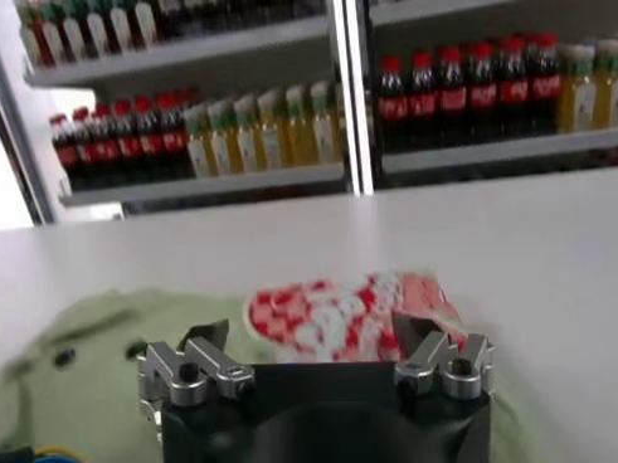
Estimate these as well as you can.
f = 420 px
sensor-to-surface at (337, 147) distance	110.6 cm
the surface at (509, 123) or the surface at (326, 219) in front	the surface at (326, 219)
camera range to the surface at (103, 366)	26.9 cm
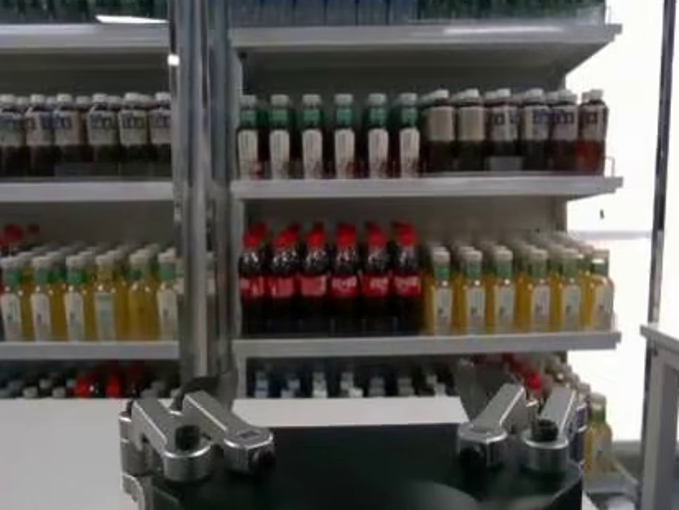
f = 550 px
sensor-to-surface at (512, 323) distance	123.7 cm
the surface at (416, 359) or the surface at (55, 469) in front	the surface at (55, 469)
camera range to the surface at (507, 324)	123.5 cm
